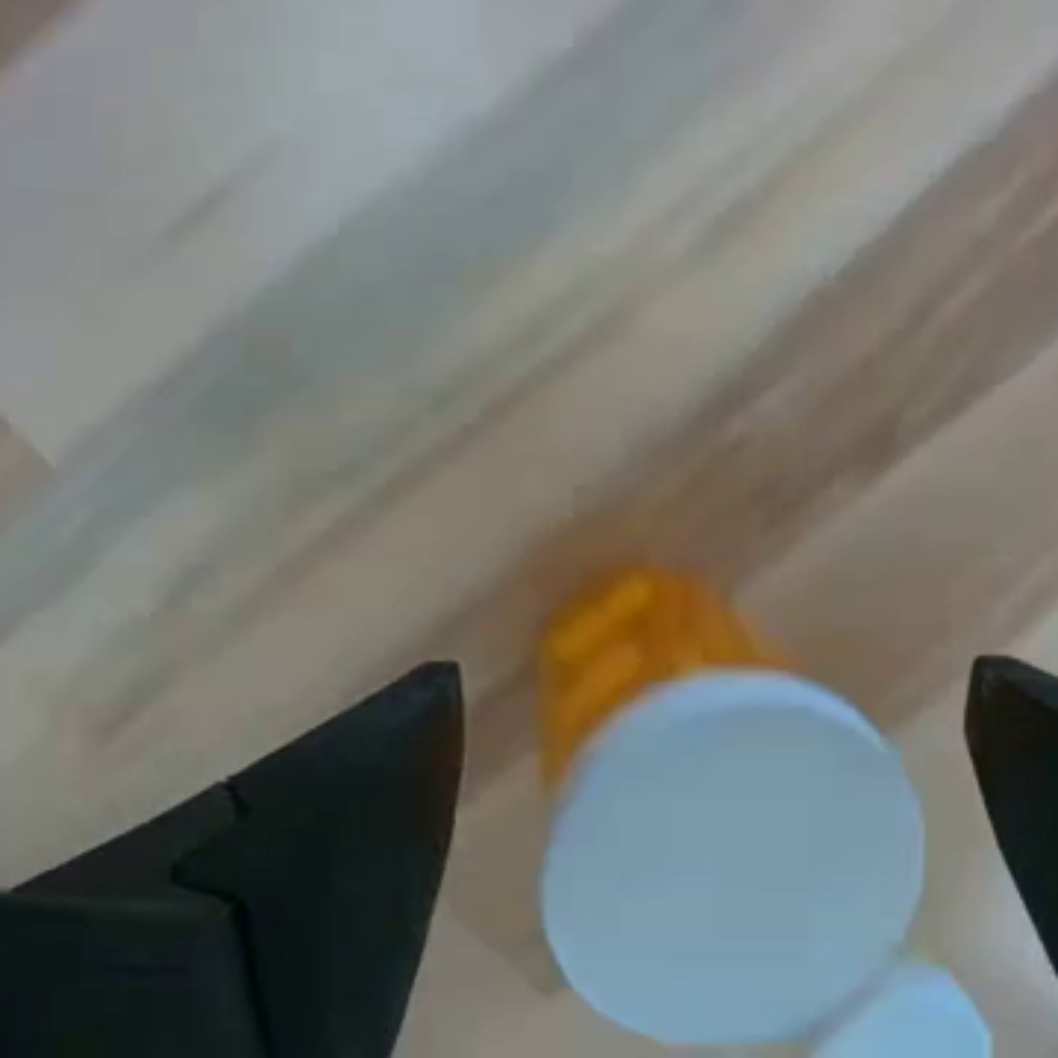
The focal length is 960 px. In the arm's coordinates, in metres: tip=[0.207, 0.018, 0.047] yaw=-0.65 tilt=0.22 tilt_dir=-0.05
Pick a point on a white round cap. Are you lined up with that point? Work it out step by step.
White round cap: at (733, 841)
Going straight down, the gripper lands at: (717, 704)
Offset right in the picture ≈ 0.001 m
Offset up in the picture ≈ -0.015 m
Picture right, in the arm's axes = (cos(yaw), sin(yaw)) = (cos(-0.65), sin(-0.65)) = (0.796, -0.605)
Picture up, in the arm's axes = (-sin(yaw), cos(yaw)) = (0.605, 0.796)
Move = offset right × picture right + offset up × picture up = 0.001 × (0.796, -0.605) + (-0.015) × (0.605, 0.796) = (-0.008, -0.013) m
Target = tip + move = (0.207, 0.018) + (-0.008, -0.013) = (0.199, 0.005) m
Length of the move = √((-0.008)² + (-0.013)²) = 0.015 m
Lined up (within 0.02 m)? 0.015 < 0.02, so yes
